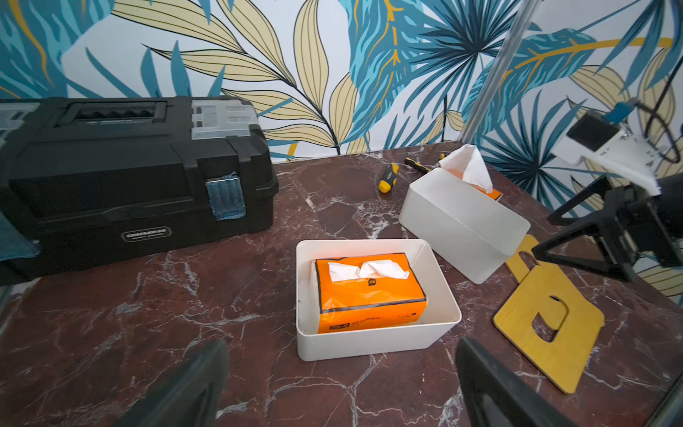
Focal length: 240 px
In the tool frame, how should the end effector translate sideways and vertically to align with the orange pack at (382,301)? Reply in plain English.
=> It's 56 mm to the right and 156 mm down in the gripper's frame.
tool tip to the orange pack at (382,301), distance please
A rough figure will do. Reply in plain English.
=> Approximately 240 mm.
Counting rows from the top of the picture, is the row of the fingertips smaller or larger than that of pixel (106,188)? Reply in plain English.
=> The row number is larger for the fingertips.
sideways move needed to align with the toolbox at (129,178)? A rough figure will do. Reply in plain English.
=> That's 273 mm to the left.
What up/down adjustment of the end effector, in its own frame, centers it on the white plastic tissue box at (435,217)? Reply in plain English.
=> Shift 131 mm down.
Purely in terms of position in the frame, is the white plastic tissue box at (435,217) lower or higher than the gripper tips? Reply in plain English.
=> The white plastic tissue box at (435,217) is higher in the frame.
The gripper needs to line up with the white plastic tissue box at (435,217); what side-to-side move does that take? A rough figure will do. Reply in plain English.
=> It's 184 mm to the right.
